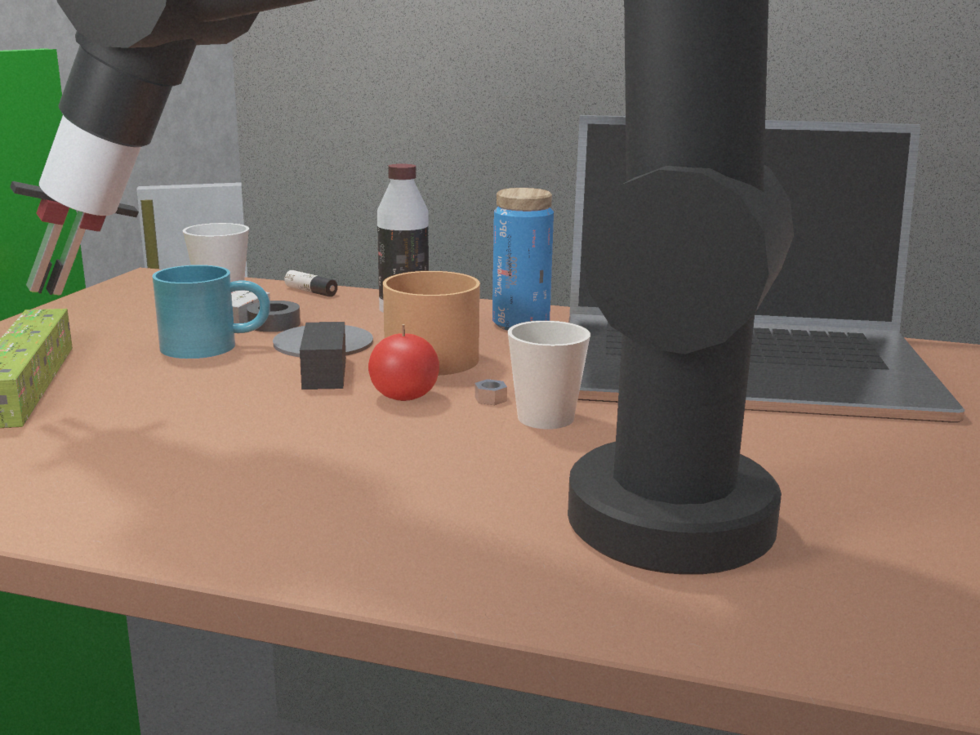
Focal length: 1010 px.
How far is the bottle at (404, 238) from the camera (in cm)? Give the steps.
Physical size ≈ 5.5 cm
Edges: (377, 238), (428, 238)
Size in the image = 428 - 377 = 51 px
Depth = focal length · physical size / size in the image = 1010 · 5.5 / 51 = 108.9 cm
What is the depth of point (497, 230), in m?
1.046
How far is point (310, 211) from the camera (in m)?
1.544
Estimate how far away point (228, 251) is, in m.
1.160
